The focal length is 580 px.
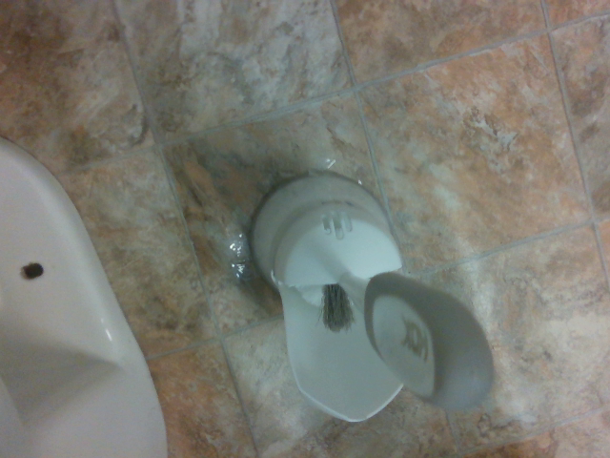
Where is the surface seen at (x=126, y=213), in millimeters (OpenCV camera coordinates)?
(-172, -10, 556)

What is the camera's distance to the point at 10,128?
0.540 m

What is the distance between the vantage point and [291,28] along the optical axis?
54.1cm

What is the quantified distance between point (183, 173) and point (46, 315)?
184 millimetres

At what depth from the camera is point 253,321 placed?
0.575 meters

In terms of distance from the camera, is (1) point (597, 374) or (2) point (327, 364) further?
(1) point (597, 374)

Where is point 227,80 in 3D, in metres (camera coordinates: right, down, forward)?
(-0.074, -0.134, 0.545)

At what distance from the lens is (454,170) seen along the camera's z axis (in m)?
0.565

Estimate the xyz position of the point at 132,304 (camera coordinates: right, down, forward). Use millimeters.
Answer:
(-169, 80, 567)

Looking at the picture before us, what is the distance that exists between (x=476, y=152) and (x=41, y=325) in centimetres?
44.5

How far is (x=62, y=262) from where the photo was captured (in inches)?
21.31

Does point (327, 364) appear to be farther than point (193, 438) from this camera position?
No

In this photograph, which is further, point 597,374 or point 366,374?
point 597,374

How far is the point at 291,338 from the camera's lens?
45.7cm

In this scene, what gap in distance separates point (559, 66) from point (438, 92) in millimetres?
117

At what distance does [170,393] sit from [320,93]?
33.0 cm

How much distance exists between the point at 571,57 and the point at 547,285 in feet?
0.731

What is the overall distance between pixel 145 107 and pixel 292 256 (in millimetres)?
238

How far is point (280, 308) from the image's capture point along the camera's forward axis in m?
0.577

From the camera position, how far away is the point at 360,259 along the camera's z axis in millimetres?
392

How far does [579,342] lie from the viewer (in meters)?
0.595
